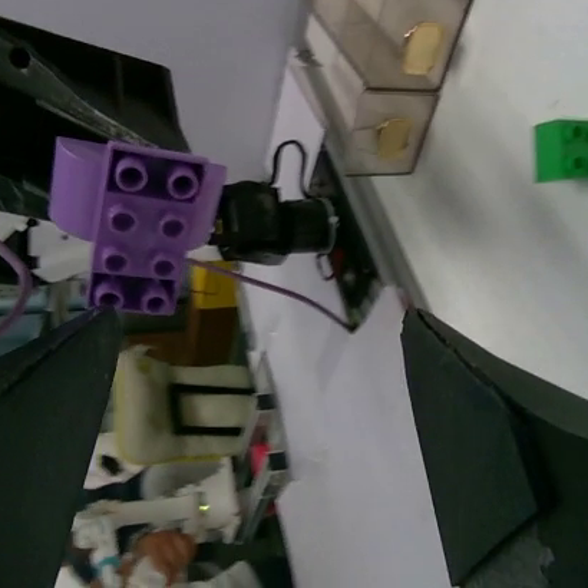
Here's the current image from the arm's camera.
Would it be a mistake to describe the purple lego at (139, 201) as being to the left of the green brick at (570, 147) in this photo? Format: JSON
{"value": "no"}
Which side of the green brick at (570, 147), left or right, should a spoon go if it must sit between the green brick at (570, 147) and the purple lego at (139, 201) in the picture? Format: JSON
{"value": "left"}
